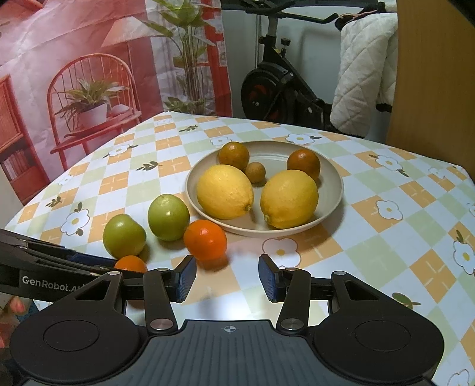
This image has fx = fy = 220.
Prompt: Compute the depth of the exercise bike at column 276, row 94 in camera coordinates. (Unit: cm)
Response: approx. 111.8 centimetres

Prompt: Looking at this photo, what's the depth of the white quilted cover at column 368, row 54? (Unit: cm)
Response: approx. 47.6 centimetres

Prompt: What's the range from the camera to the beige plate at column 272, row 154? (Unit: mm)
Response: approx. 336 millimetres

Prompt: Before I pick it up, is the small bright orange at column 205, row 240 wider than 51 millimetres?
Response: no

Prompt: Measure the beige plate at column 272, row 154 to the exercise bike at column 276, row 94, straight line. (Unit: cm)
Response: approx. 98.2 centimetres

